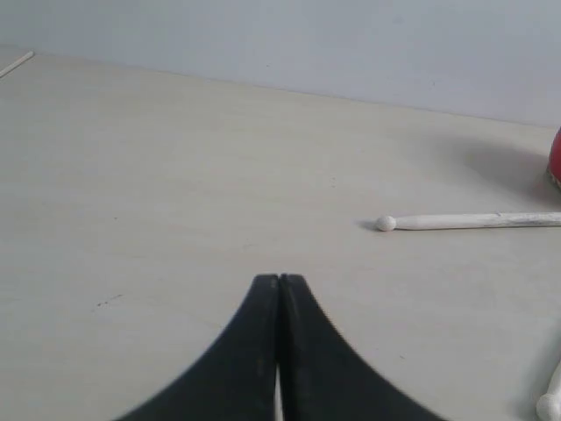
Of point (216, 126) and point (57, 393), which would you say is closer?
point (57, 393)

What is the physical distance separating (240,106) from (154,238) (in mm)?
284

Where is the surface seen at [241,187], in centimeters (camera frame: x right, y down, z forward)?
(-4.0, -0.4, 45.2)

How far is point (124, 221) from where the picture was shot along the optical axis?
0.385 metres

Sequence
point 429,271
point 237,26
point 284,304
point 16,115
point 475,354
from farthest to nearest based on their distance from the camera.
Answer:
point 237,26 > point 16,115 > point 429,271 > point 475,354 > point 284,304

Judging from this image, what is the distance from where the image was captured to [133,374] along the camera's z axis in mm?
277

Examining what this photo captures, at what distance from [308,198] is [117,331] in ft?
0.748

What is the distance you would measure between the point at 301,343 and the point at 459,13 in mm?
628

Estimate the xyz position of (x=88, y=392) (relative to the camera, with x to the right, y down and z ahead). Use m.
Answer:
(-0.115, 0.122, 0.264)

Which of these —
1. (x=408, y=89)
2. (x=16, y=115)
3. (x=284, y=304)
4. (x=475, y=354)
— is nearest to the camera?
(x=284, y=304)

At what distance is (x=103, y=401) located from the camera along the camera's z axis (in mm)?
261

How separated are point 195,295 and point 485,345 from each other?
22.6 centimetres

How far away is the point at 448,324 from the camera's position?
0.346 meters

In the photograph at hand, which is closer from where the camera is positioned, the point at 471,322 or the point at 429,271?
the point at 471,322

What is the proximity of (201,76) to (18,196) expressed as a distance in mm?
342

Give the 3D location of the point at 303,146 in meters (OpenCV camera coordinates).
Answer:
(0.031, -0.056, 0.540)

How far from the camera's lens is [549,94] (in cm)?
66.2

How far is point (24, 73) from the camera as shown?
1.918 feet

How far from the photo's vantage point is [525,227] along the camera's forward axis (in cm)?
47.0

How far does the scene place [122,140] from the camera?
0.488 metres

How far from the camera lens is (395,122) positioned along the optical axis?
0.635 metres

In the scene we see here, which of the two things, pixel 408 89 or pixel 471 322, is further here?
pixel 408 89

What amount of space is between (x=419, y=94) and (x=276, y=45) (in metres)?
0.232
